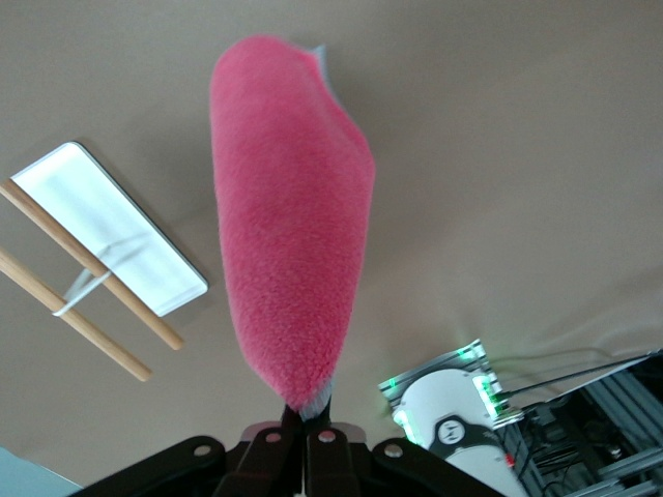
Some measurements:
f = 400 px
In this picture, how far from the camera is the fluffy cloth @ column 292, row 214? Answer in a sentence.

From the look of it, the fluffy cloth @ column 292, row 214 is 157 mm from the camera.

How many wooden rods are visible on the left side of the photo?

Two wooden rods are visible on the left side.

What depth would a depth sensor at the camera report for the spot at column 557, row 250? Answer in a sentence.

The camera is separated from the spot at column 557, row 250 by 617 mm.

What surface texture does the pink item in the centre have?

Soft, fluffy pile

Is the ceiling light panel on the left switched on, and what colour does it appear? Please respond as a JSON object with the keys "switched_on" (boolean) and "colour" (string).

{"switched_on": true, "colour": "white"}

